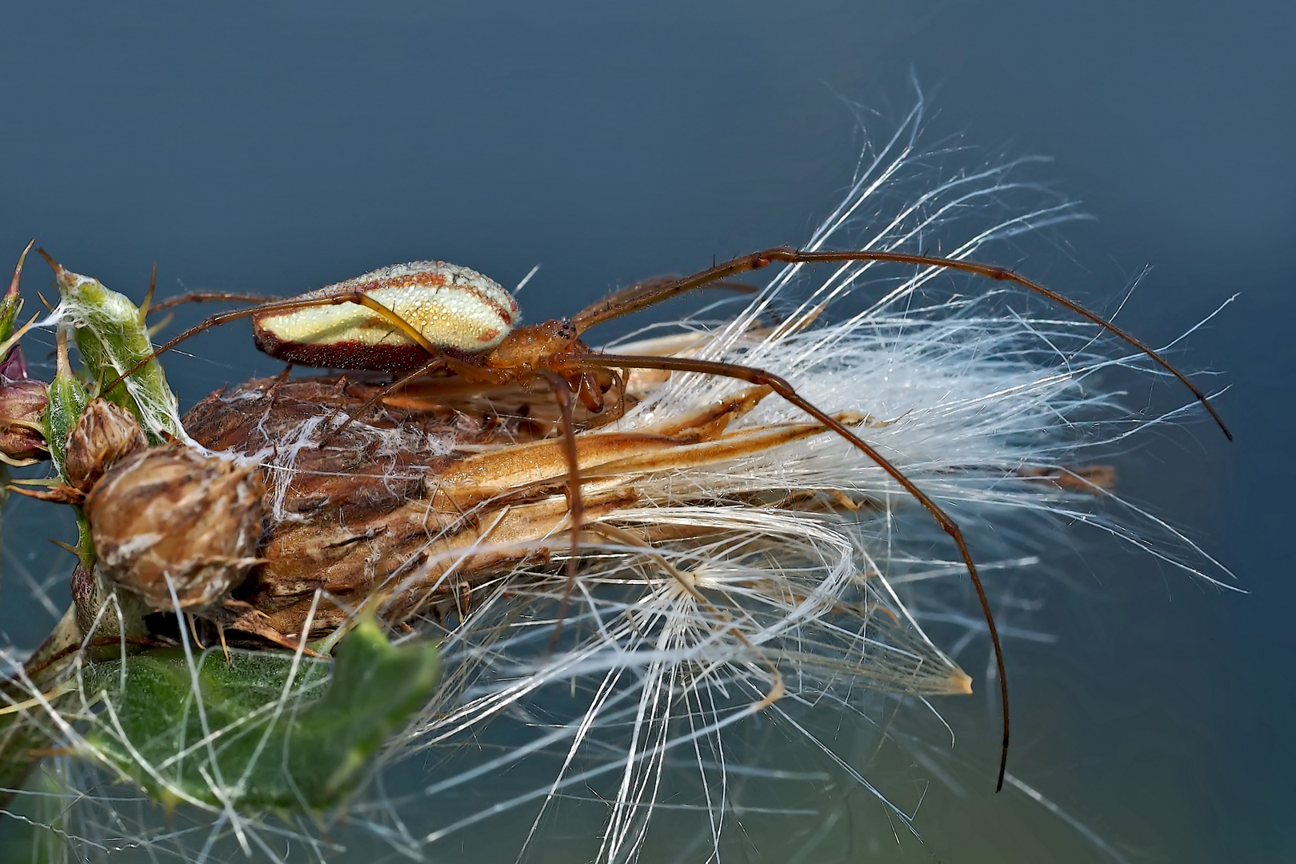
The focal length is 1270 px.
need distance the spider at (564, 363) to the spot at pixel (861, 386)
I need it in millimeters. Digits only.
10
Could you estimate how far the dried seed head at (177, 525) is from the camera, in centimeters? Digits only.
2.9
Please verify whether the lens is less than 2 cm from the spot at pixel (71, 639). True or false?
False.
